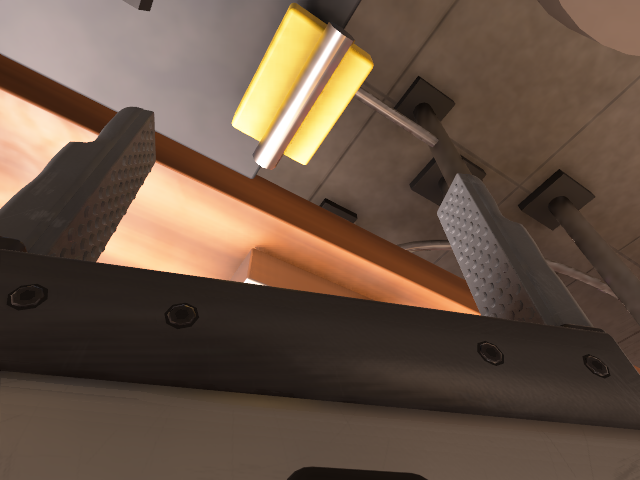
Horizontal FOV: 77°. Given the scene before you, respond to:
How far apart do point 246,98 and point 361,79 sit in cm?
5.0

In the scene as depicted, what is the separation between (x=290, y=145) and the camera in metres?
0.186

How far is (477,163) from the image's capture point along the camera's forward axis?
1.351 meters

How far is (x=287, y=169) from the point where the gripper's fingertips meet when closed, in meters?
1.225

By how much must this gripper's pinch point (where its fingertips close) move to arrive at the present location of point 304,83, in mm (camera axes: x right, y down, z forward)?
(-2, -34, 7)

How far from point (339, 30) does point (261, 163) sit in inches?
2.48

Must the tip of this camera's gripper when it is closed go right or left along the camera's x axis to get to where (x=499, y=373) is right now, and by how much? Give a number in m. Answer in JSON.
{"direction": "right", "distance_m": 0.033}

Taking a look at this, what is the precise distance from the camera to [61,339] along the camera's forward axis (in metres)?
0.052

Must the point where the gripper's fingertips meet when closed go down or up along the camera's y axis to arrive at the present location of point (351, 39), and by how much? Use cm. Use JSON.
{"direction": "up", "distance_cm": 4.7}

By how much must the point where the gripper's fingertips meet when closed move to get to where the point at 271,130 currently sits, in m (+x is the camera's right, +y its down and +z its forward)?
(-0.017, -0.019, 0.021)

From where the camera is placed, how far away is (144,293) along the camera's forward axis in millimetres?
60

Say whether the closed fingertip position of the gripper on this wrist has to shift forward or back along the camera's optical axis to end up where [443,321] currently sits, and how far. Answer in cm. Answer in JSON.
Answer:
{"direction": "back", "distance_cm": 8.0}

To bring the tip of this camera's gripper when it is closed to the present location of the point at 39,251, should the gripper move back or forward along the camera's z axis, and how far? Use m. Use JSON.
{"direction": "back", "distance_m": 0.072}

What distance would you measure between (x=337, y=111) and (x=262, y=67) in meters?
0.036

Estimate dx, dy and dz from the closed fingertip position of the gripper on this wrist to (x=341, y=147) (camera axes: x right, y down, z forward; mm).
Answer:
(74, -274, 1153)

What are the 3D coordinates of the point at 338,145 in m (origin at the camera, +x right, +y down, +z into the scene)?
(0.060, -0.307, 1.298)

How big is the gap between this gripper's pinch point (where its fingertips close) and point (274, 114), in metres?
0.041

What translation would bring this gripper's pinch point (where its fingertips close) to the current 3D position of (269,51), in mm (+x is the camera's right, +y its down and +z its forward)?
(-16, -48, 10)

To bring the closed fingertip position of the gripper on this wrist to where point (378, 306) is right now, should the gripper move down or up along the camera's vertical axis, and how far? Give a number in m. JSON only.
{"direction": "down", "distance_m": 0.039}

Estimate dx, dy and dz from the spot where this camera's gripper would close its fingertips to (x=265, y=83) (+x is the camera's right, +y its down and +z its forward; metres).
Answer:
(-0.019, -0.038, 0.017)
